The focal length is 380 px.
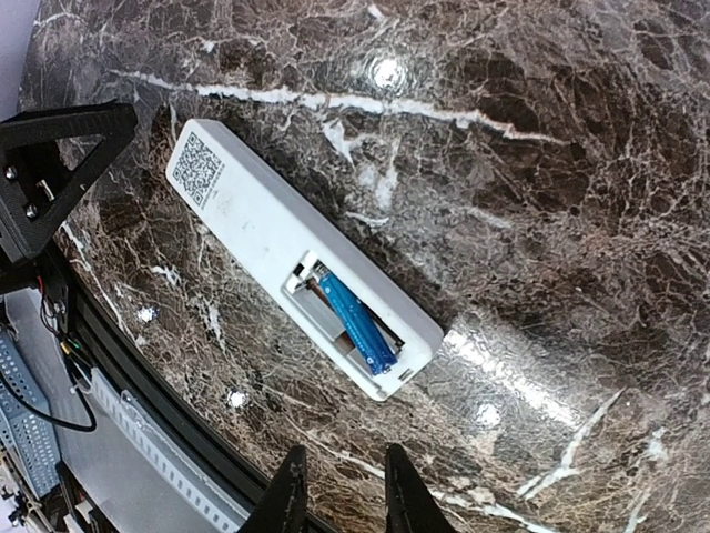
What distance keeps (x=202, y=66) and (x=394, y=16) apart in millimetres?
107

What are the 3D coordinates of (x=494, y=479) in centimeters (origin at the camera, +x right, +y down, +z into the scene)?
(7.0, 9.8, 14.9)

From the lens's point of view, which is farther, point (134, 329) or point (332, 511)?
point (134, 329)

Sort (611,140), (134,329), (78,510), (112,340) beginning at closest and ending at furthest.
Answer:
1. (611,140)
2. (134,329)
3. (112,340)
4. (78,510)

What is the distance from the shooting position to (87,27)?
22.3cm

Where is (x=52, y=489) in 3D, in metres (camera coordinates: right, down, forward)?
(-0.578, 0.438, 0.508)

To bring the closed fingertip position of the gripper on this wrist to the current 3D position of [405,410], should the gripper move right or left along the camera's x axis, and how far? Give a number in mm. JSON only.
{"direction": "right", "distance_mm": 27}

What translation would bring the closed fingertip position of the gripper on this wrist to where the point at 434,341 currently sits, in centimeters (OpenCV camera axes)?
(3.2, -2.5, 4.1)

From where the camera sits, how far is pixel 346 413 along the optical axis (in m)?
0.177

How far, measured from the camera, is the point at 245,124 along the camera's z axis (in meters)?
0.168

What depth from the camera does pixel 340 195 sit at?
154 millimetres

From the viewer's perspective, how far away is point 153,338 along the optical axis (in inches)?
9.53

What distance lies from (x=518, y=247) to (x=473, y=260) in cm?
1.8

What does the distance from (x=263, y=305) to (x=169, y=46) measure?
16.3 cm

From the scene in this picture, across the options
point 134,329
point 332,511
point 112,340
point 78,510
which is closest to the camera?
point 332,511

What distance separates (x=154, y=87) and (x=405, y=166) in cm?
16.4

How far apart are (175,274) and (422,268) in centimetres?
14.9

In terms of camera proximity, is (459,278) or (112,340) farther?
(112,340)

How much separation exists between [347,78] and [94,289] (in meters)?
0.268

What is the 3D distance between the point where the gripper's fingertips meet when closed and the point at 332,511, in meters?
0.145

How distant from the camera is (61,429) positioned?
0.449 meters

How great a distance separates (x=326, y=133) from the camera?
0.151 meters

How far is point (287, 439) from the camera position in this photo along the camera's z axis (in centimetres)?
20.1

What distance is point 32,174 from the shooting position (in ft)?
0.565

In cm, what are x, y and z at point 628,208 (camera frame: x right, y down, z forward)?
(9.8, -2.0, 10.5)

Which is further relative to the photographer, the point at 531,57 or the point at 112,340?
the point at 112,340

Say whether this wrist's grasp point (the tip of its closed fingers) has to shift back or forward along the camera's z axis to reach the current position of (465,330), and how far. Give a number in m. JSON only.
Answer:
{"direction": "forward", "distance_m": 0.049}
